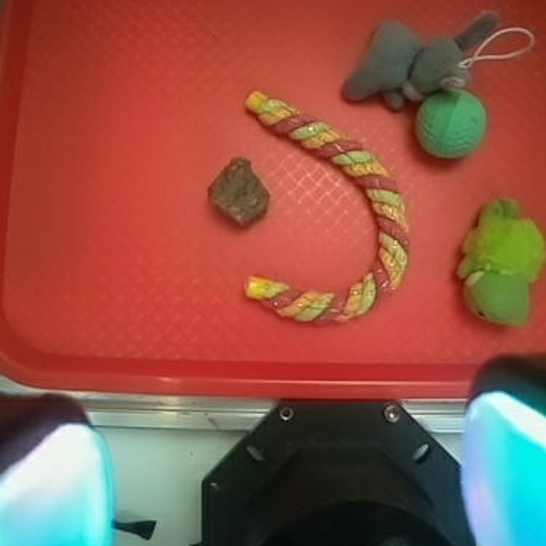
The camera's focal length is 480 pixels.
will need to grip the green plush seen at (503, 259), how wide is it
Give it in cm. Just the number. 4.5
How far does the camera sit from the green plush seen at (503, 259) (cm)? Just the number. 26.9
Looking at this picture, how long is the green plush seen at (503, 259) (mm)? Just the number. 70
